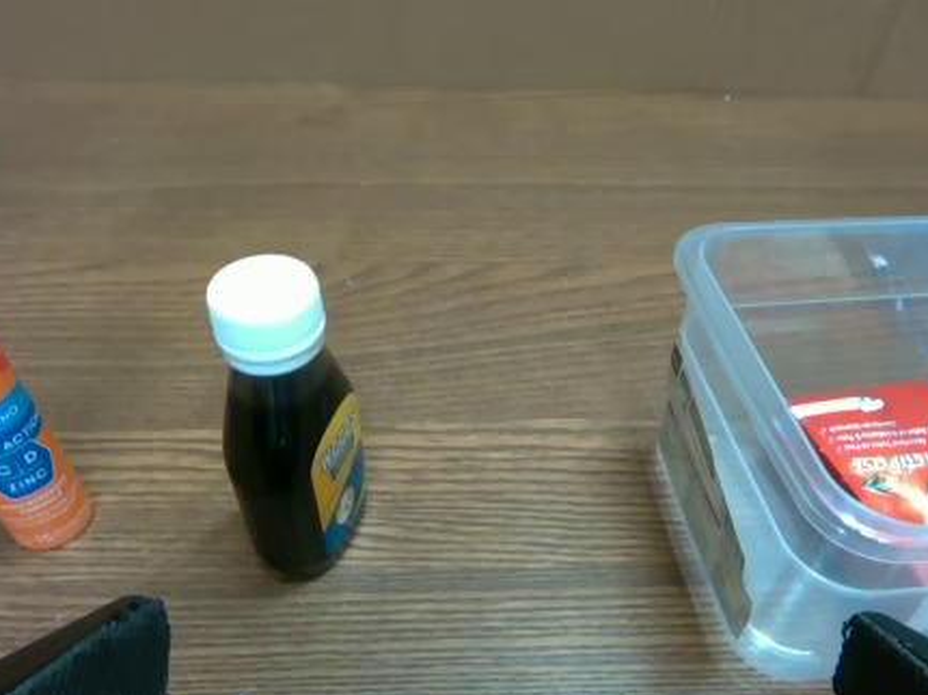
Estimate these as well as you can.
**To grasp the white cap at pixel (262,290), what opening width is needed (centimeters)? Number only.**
2.8

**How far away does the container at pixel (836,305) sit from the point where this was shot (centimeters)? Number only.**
27.7

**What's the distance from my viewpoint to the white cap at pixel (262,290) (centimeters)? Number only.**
18.5

